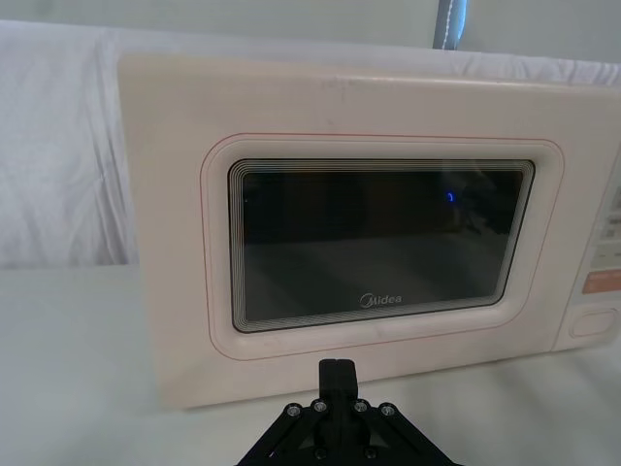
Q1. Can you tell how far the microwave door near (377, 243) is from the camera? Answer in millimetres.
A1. 278 mm

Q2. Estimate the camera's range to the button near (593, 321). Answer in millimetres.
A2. 366 mm

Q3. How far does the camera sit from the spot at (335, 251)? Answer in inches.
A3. 10.7 in

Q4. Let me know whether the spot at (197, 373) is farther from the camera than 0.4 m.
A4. no

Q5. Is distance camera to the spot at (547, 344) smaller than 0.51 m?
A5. yes

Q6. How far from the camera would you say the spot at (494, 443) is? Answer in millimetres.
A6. 282 mm

